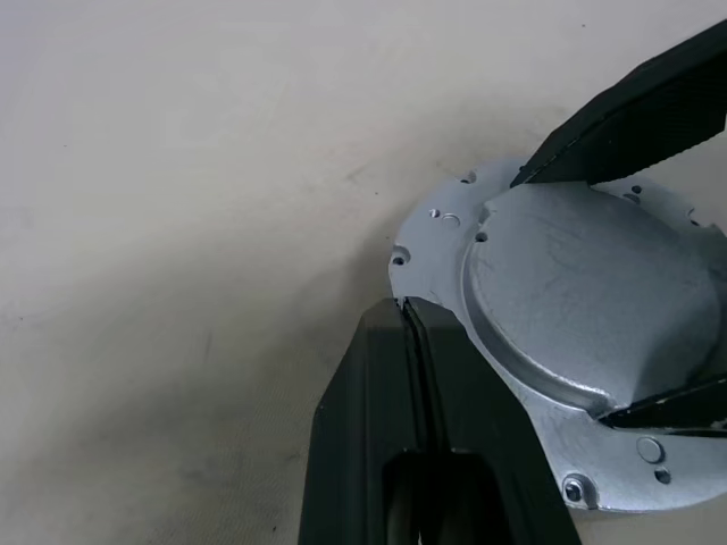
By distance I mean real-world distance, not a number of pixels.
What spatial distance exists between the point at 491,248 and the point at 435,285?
1.7cm

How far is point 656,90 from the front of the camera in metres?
0.103

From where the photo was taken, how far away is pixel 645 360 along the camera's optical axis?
0.313 ft

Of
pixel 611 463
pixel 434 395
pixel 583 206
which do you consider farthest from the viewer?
pixel 583 206

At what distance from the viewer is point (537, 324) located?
0.101 meters

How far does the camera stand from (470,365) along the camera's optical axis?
6.9 centimetres

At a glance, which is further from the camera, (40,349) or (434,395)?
(40,349)

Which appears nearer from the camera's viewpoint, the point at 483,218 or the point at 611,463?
the point at 611,463

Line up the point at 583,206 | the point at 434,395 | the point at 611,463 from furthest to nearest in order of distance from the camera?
the point at 583,206 > the point at 611,463 > the point at 434,395

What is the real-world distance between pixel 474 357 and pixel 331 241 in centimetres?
9.5

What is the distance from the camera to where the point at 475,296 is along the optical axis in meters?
0.105

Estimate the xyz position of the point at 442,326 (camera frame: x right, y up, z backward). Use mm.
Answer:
(14, -9, -79)

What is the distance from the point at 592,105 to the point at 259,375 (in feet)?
0.385

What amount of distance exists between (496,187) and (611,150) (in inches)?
1.24

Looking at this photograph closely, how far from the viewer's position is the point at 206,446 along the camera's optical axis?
119mm

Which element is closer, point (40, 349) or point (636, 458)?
point (636, 458)

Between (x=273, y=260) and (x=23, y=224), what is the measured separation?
0.101 meters

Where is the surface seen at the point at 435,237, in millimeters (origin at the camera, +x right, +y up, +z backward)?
(20, 10, -120)

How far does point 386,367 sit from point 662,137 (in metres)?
0.103

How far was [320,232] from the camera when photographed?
16.1cm

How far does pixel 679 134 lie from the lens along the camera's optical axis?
0.113 m

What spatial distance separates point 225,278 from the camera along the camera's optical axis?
15.1 cm

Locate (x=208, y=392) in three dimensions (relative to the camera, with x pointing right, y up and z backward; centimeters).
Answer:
(-4.5, -3.4, -12.7)
